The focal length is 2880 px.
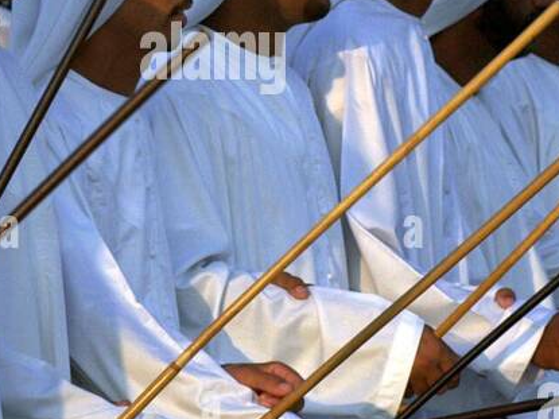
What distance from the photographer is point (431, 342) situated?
501cm

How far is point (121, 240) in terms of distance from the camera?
4765 millimetres

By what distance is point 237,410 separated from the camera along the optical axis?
4.46 meters

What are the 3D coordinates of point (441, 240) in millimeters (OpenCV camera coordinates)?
(326, 62, 5830)

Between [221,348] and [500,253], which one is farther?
[500,253]

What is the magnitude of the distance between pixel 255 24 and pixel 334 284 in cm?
51

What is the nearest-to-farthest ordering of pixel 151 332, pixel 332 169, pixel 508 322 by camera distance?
1. pixel 508 322
2. pixel 151 332
3. pixel 332 169

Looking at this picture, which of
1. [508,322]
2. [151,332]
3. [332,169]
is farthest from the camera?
[332,169]

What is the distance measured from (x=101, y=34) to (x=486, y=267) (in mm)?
1487

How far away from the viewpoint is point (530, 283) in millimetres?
6068

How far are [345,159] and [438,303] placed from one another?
15.0 inches

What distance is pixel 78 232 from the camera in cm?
456

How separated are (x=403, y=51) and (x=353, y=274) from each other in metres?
0.50

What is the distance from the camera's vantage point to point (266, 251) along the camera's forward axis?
5.25 m

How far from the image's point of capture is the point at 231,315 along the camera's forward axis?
355 cm

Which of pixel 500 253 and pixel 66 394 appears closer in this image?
pixel 66 394

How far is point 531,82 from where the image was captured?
21.6ft

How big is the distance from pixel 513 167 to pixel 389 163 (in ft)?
9.47

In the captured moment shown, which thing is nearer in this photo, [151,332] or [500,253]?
[151,332]

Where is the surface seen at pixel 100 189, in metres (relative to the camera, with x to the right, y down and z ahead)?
(-0.30, -0.03, 4.75)

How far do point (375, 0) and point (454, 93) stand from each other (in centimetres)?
46

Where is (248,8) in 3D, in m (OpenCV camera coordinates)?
(-0.06, -0.38, 5.46)

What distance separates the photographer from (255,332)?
5095 mm
